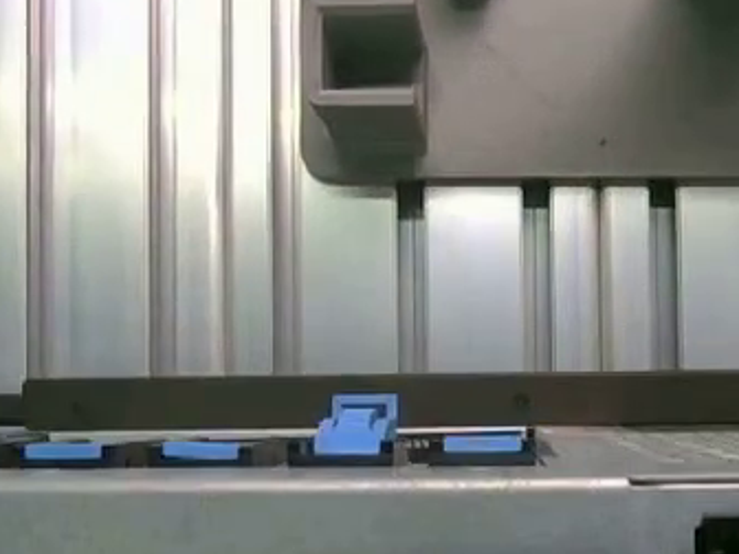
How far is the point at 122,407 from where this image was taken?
0.27 meters

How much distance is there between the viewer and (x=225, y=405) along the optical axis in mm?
265

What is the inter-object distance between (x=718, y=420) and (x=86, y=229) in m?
0.20

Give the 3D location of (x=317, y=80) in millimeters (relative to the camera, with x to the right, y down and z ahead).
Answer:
(-13, -52, 244)

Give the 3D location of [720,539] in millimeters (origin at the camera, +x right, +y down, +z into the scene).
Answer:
(41, 31, 95)

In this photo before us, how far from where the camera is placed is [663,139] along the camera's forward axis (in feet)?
0.87

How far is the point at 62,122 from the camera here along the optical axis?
0.972 ft

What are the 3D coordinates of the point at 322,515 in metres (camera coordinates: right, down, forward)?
(-0.006, 0.028, 0.101)

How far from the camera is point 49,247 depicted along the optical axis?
291mm

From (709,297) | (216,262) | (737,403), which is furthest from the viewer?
(216,262)

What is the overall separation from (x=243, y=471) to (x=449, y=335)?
0.530ft

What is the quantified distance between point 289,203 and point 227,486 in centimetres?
18.6

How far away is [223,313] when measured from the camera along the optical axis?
28.1cm

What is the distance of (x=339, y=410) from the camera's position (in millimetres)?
146

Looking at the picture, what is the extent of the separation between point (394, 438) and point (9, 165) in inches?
8.11

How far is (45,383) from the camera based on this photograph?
27.6 cm

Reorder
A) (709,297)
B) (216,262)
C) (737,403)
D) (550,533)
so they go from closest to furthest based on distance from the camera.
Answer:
(550,533), (737,403), (709,297), (216,262)

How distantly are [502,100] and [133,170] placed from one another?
0.12 meters

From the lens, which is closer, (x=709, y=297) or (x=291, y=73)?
(x=709, y=297)

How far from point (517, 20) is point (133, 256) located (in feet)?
0.47

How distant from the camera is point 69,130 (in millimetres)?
296

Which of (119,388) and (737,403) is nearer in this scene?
(737,403)

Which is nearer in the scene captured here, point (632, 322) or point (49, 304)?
point (632, 322)
